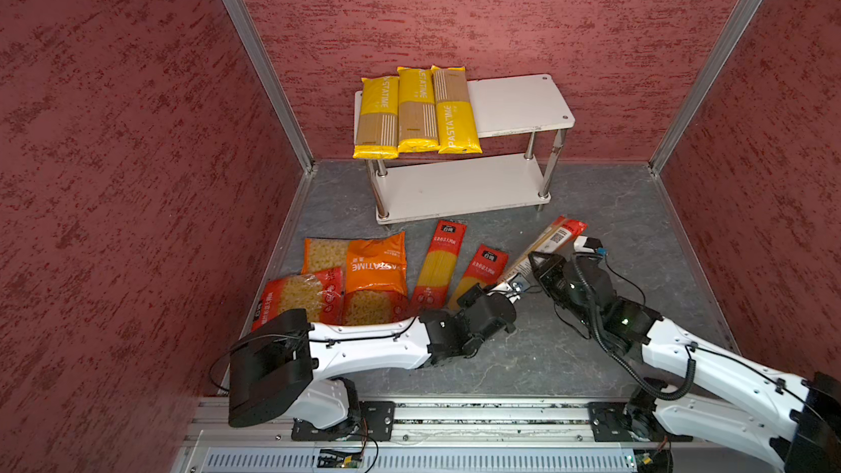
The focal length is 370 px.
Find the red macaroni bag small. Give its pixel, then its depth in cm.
(319, 294), 86.5 cm
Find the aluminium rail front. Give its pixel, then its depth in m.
(520, 424), 0.767 m
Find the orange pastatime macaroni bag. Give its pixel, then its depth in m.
(378, 259), 0.931 m
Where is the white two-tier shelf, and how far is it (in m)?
(532, 104), 0.871 m
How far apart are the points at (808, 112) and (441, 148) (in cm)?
73.1
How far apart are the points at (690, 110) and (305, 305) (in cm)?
118.2
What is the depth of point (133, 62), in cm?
61.5
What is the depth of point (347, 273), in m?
0.917
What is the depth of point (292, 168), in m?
1.191
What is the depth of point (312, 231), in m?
1.060
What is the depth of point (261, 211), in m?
1.012
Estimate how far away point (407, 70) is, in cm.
92.8
